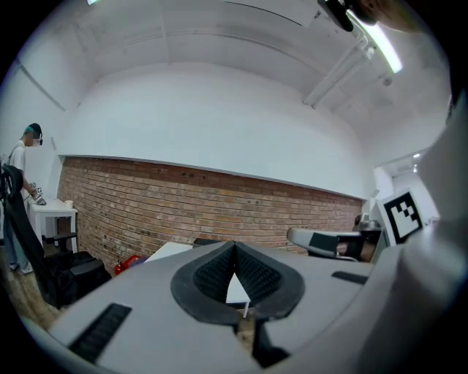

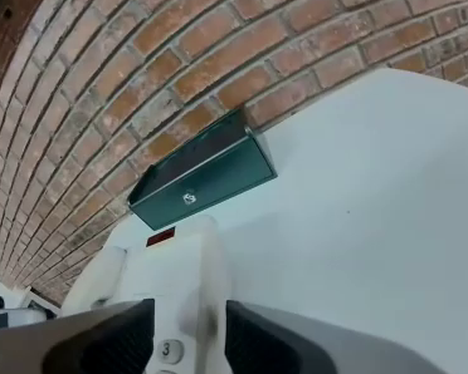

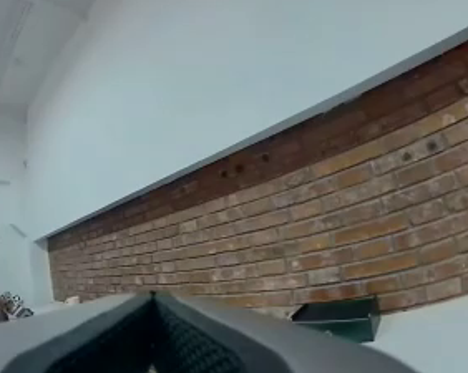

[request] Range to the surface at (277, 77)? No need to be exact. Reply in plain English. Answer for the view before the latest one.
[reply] It's roughly 350 mm from the lens.
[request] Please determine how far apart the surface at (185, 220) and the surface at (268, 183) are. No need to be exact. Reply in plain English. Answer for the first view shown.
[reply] Approximately 884 mm.
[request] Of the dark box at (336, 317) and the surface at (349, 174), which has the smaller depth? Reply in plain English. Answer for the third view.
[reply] That would be the dark box at (336, 317).
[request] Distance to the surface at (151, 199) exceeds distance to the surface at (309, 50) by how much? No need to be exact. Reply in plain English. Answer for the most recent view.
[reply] 552 mm more distance.
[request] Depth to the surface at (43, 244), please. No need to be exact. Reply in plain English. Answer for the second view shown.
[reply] Close to 562 mm.
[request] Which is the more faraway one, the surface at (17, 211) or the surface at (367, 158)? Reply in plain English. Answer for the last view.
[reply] The surface at (17, 211).
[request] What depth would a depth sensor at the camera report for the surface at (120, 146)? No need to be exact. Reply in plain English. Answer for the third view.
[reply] 1271 mm, roughly.
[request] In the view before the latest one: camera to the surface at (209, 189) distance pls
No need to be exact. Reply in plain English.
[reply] Depth: 270 mm.
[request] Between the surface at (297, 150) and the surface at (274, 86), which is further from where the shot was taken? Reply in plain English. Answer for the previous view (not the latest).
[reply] The surface at (274, 86), by depth.
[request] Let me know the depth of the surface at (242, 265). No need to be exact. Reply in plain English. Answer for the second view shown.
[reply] Somewhere near 187 mm.
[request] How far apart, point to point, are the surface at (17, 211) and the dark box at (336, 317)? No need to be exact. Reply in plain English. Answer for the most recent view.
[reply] approx 3056 mm
